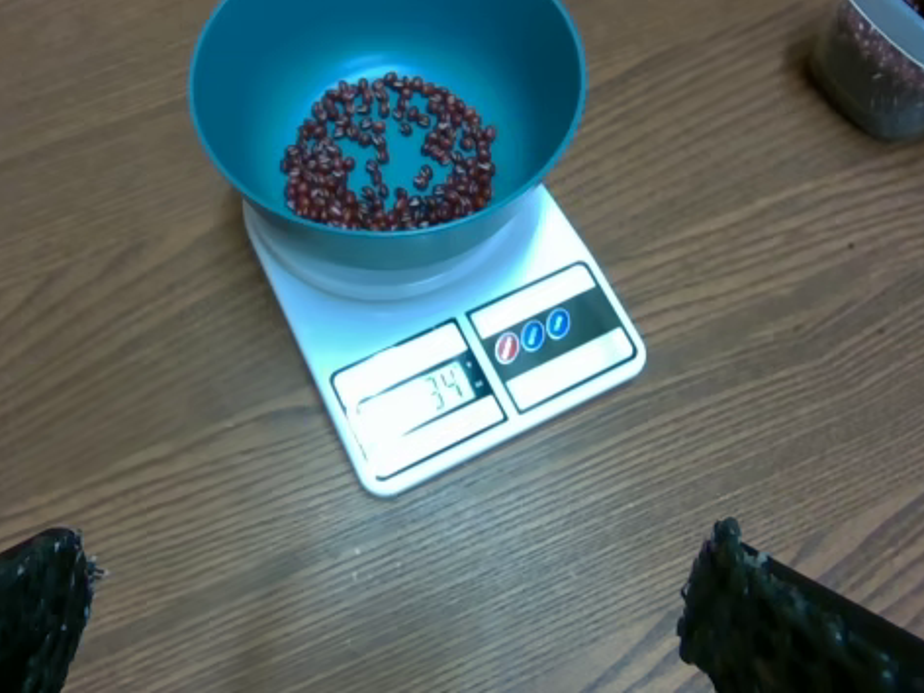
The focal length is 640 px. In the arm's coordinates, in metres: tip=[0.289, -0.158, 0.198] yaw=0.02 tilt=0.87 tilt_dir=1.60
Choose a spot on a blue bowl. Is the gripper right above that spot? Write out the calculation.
Blue bowl: pixel (486, 40)
Going straight down, the gripper lands at: (401, 603)
Error right in the image: about 0.042 m
Error up in the image: about 0.259 m
Image right, in the arm's axes = (cos(yaw), sin(yaw)) = (cos(0.02), sin(0.02)) = (1.000, 0.020)
Image up, in the arm's axes = (-sin(yaw), cos(yaw)) = (-0.020, 1.000)
Move = error right * image right + error up * image up = 0.042 * (1.000, 0.020) + 0.259 * (-0.020, 1.000) = (0.037, 0.260) m
Target = tip + move = (0.289, -0.158) + (0.037, 0.260) = (0.326, 0.102) m
Length of the move = sqrt(0.037^2 + 0.260^2) = 0.263 m
Lined up (within 0.02 m)? 0.263 >= 0.02, so no
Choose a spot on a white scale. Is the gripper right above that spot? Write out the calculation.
White scale: pixel (457, 349)
Going straight down, the gripper lands at: (401, 603)
Error right in the image: about 0.026 m
Error up in the image: about 0.112 m
Image right, in the arm's axes = (cos(yaw), sin(yaw)) = (cos(0.02), sin(0.02)) = (1.000, 0.020)
Image up, in the arm's axes = (-sin(yaw), cos(yaw)) = (-0.020, 1.000)
Move = error right * image right + error up * image up = 0.026 * (1.000, 0.020) + 0.112 * (-0.020, 1.000) = (0.024, 0.113) m
Target = tip + move = (0.289, -0.158) + (0.024, 0.113) = (0.313, -0.045) m
Length of the move = sqrt(0.024^2 + 0.113^2) = 0.116 m
Lined up (within 0.02 m)? 0.116 >= 0.02, so no
